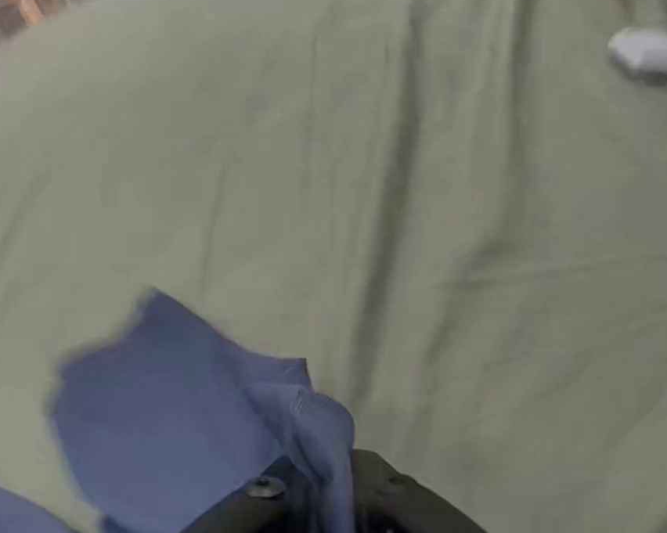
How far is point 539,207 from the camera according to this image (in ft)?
0.73

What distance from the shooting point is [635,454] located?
0.478 feet

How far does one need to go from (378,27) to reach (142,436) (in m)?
0.36

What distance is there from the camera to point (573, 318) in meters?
0.18

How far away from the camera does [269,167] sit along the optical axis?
277 millimetres

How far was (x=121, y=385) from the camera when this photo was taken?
193 millimetres

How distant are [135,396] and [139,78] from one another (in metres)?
0.34

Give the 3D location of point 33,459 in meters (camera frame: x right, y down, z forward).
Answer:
(-0.162, 0.104, 0.190)

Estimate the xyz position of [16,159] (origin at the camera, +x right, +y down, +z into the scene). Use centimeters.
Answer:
(-32.3, -10.9, 37.2)

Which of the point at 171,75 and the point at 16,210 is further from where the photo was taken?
the point at 171,75

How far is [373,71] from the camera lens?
31.8 centimetres

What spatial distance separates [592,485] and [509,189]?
157mm

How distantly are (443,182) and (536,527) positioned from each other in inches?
7.06

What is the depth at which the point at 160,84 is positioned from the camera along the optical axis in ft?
1.24

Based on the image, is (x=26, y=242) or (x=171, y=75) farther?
(x=171, y=75)

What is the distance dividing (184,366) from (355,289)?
0.09 metres

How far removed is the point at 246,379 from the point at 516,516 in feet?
0.41

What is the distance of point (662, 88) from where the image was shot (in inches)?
10.17

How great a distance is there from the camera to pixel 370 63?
326 mm

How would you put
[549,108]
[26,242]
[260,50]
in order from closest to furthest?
1. [549,108]
2. [26,242]
3. [260,50]

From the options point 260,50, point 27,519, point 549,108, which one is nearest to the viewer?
point 27,519

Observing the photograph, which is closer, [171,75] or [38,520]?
[38,520]

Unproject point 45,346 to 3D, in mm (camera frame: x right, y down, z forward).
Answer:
(-174, 48, 231)
